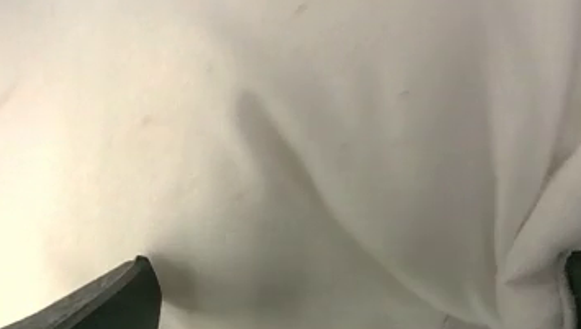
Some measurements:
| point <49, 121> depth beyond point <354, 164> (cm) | 3.0 |
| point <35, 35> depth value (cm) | 17.0 |
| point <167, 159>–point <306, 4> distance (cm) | 4.2 |
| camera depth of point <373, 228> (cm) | 13.6 |
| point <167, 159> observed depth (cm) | 14.8 |
